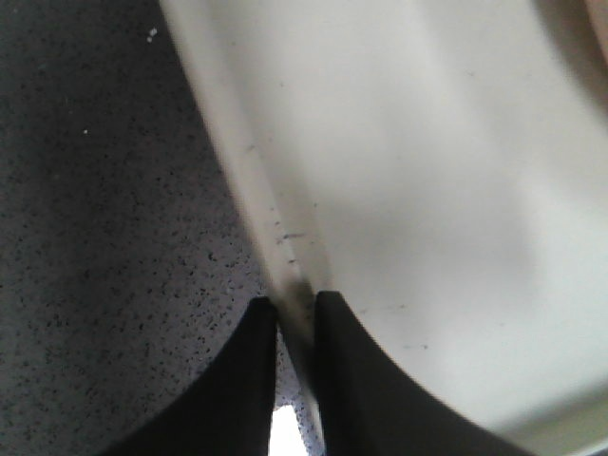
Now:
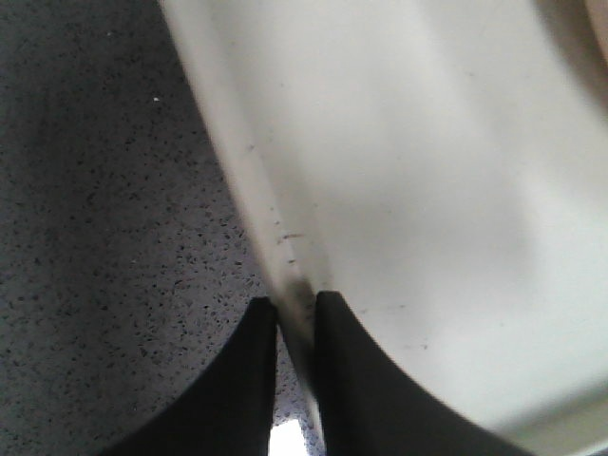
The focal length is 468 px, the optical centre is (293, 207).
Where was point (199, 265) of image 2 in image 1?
[152, 139]
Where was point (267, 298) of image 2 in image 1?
on the gripper
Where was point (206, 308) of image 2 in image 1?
[159, 181]
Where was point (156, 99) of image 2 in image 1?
out of view
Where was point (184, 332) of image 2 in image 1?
[136, 203]
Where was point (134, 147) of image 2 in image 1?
[86, 21]
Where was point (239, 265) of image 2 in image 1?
[192, 140]
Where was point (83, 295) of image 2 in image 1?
[34, 165]
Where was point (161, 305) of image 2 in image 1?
[112, 176]
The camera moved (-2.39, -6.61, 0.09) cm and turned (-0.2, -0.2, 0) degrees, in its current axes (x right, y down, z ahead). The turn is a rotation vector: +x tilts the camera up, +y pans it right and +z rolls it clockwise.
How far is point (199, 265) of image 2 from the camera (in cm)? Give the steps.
Same point in image 1: (152, 139)
Lens distortion: small
Without the rotation = (152, 139) rotated by (0.2, 0.2, 0) degrees = (154, 137)
Disparity in y = 137 − 265 = -128 px
Pixels from centre = 137 − 207 = -70 px
Depth = (focal length × move down − pixels from centre × move ahead) ÷ disparity = (468 × (-6.61) − (-70) × 0.09) ÷ (-128) = (-3093.48 − (-6.3)) ÷ (-128) = -3087.18 ÷ (-128) = 24.1 cm
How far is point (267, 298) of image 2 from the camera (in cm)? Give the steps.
Same point in image 1: it moves with the camera, so can't triangulate
Estimated depth ≈ 11.2 cm
